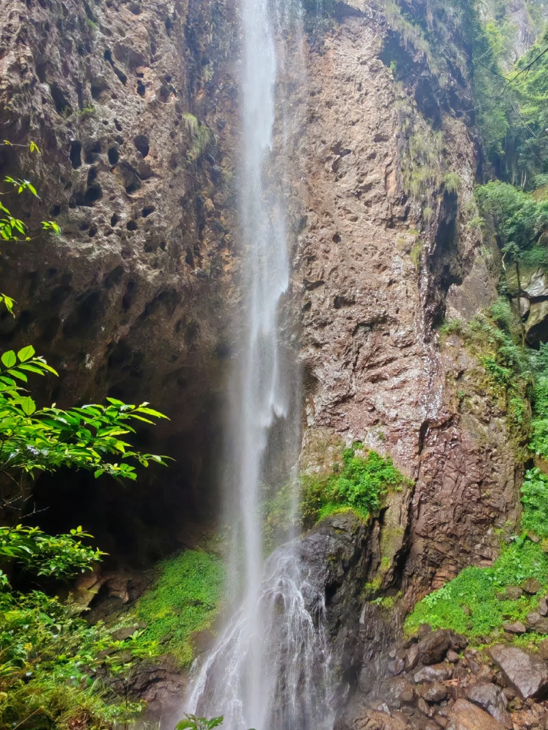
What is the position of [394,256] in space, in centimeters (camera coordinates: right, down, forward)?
(307, -276, 1098)

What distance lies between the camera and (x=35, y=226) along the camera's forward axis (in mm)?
7078

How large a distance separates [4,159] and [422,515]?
9641 mm

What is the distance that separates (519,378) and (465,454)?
2596 mm

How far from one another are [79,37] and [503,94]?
14622 mm

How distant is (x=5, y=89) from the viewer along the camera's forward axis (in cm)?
642

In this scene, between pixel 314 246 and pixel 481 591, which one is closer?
pixel 481 591

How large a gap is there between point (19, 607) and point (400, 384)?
8.42 meters

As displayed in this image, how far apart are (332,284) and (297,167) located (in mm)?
4265

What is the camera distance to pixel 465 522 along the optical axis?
8.56 meters

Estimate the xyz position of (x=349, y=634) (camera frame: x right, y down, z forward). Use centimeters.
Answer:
(127, 455, 726)

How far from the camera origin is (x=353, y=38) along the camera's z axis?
1402cm

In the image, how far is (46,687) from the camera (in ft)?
7.56

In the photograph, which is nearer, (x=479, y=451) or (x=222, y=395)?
(x=479, y=451)

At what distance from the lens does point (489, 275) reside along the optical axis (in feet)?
40.5

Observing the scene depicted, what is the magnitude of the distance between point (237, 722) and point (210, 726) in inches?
220

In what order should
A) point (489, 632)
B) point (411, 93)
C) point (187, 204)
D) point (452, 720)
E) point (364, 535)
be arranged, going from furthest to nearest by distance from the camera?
point (411, 93) → point (187, 204) → point (364, 535) → point (489, 632) → point (452, 720)

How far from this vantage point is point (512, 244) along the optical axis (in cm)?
1302

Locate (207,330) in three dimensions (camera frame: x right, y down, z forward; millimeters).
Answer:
(-1656, -869, 10773)

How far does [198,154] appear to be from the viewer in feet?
36.6

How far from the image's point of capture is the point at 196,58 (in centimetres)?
1241

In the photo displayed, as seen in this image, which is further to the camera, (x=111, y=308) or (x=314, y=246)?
(x=314, y=246)

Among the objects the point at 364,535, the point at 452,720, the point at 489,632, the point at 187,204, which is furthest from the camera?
the point at 187,204
